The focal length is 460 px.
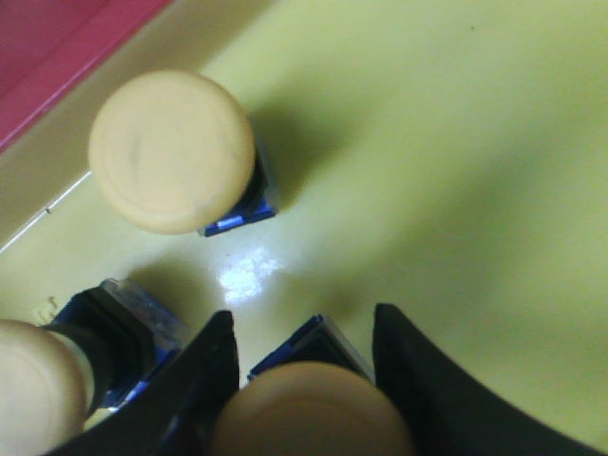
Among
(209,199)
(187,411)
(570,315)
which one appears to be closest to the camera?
(187,411)

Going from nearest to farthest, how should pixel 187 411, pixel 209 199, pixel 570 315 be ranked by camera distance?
pixel 187 411 < pixel 209 199 < pixel 570 315

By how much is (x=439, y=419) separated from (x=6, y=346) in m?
0.102

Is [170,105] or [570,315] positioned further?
[570,315]

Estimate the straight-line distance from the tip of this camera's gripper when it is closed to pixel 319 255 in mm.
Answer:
66

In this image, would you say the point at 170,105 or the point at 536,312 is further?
the point at 536,312

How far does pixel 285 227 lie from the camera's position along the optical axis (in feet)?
0.599

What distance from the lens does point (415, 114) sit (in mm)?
181

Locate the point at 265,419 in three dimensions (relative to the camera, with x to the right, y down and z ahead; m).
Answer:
(-0.007, 0.035, 0.080)

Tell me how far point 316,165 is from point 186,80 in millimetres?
78

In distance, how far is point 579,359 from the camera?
17.2cm

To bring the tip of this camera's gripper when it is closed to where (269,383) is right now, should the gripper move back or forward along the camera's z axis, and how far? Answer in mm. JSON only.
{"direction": "back", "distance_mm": 32}

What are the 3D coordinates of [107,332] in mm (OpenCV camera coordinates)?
(-61, 35, 144)

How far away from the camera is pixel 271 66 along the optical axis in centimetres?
18.6

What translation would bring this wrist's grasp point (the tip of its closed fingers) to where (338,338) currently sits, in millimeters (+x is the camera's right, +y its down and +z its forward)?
(10, 8, 36)

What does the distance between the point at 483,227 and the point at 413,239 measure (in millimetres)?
26

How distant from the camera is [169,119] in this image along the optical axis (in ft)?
0.361

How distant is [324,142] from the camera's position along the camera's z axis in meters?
0.183

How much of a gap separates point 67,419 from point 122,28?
12.3 centimetres

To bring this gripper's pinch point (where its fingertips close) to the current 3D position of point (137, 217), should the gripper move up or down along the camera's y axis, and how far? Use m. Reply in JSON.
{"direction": "up", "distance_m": 0.032}

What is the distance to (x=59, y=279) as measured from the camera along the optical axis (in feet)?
0.627

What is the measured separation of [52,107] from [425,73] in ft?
0.448

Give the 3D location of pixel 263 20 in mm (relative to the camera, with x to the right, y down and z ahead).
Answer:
(-17, -79, 186)

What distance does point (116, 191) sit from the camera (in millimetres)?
108

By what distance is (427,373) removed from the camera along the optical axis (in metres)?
0.082

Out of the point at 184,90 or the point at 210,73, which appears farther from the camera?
the point at 210,73

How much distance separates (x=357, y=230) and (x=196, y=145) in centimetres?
8.7
